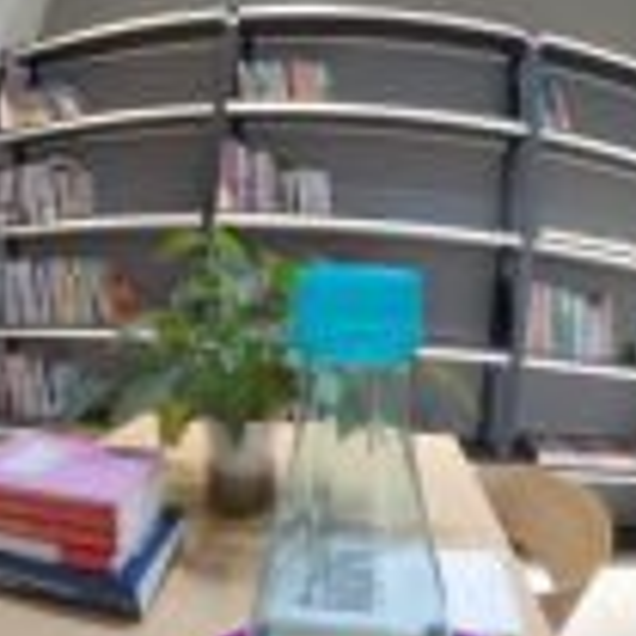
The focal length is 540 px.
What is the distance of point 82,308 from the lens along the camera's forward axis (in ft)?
6.569

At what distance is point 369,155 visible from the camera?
6.691 ft

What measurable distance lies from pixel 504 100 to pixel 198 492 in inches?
75.97

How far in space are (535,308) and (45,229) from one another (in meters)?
1.872

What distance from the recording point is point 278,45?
6.631 ft

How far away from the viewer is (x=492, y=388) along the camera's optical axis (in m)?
2.036

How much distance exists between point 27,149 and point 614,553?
10.356 feet

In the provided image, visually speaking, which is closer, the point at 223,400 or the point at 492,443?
the point at 223,400

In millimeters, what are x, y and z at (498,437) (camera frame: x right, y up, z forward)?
(642, -408, 1794)

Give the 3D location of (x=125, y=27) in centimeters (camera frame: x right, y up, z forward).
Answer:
(-75.3, 119.0, 178.2)

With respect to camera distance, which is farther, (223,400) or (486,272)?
(486,272)

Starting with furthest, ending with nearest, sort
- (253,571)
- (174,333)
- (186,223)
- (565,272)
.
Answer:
(565,272) > (186,223) > (174,333) > (253,571)

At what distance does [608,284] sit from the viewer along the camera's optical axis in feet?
6.528

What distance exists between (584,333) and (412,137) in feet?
3.280

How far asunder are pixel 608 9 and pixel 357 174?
1.503 m

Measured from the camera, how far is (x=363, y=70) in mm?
2007

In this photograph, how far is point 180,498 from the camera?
2.296 ft

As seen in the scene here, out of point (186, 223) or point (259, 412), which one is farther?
point (186, 223)

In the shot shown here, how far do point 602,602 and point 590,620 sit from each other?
155 millimetres

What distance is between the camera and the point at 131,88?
2.067m

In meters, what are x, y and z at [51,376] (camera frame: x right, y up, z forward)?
(-1.136, -0.204, 2.077)

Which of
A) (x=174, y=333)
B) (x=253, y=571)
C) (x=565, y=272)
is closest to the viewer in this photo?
(x=253, y=571)

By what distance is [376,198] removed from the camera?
205.0 centimetres
